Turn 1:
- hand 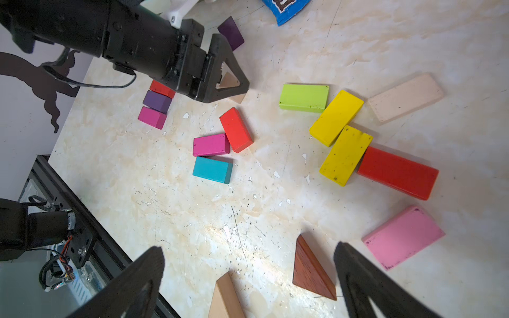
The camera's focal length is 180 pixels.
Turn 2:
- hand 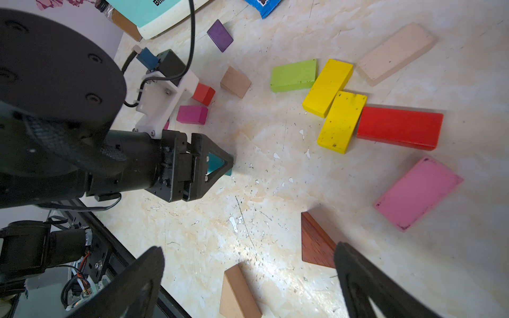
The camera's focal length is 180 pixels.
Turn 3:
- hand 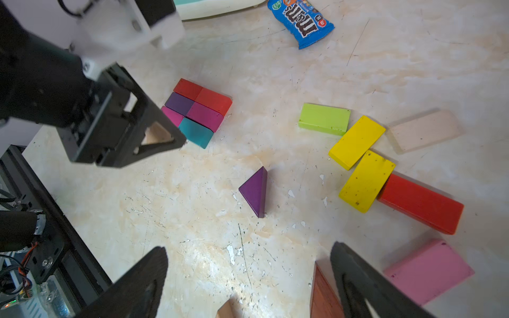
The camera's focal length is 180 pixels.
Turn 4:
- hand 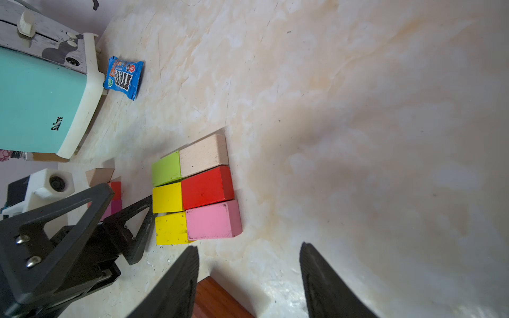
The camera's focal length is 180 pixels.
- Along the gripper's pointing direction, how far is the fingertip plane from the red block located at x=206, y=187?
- 8.3 cm
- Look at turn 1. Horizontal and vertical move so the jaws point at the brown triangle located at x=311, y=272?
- Right 6.4 cm, down 9.4 cm
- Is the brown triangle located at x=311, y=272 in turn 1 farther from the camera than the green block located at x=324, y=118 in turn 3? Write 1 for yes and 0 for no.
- 0
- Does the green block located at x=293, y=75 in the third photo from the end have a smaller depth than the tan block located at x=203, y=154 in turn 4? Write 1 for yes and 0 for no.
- 0
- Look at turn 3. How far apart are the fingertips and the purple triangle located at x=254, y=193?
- 12.2 cm
